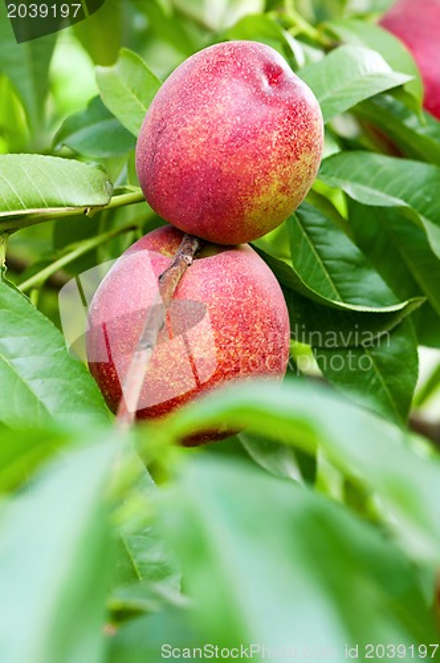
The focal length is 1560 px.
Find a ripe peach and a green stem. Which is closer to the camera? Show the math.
Ripe peach: at (195, 329), depth ≈ 51.2 cm
Green stem: at (72, 256), depth ≈ 61.6 cm
Depths: 51.2 < 61.6
Closer: ripe peach
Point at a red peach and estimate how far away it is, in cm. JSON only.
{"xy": [229, 142], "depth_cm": 51.8}
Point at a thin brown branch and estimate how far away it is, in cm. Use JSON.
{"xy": [154, 330], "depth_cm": 48.2}
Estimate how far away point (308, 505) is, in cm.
35.4
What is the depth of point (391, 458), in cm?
34.3
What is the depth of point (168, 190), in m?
0.533
